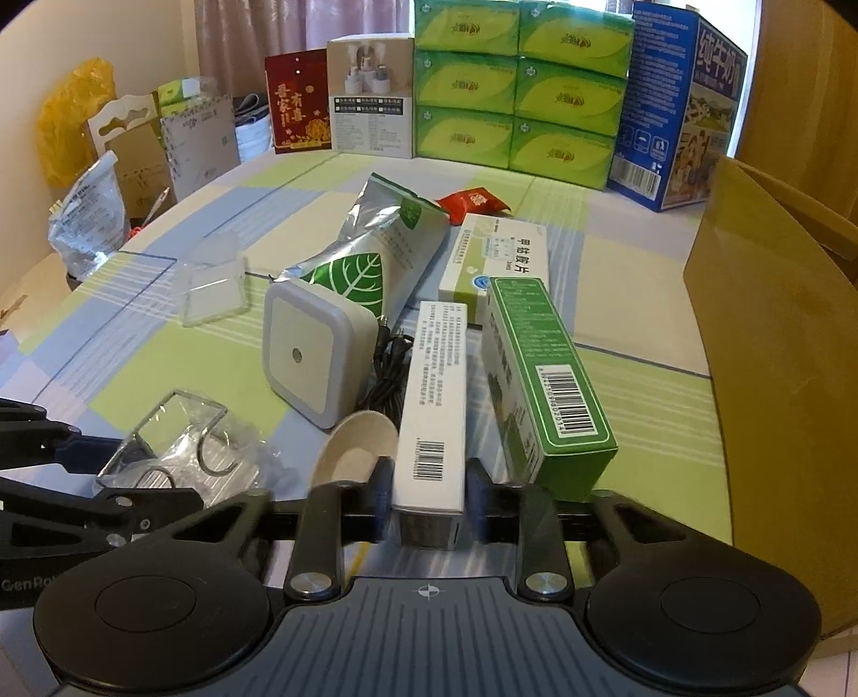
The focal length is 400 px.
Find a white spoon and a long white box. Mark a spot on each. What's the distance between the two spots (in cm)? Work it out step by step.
White spoon: at (356, 445), depth ~ 17.0 cm
Long white box: at (431, 407), depth ~ 15.4 cm
Gap across the image ~ 3.7 cm
Depth gap = 17.0 - 15.4 = 1.6 cm
Total distance = sqrt(gap across the image**2 + depth gap**2) = sqrt(3.7**2 + 1.6**2) = 4.0 cm
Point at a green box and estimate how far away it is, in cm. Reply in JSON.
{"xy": [542, 375], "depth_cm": 16.0}
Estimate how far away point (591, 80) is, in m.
0.354
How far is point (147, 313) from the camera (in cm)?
27.8
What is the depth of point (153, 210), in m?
0.876
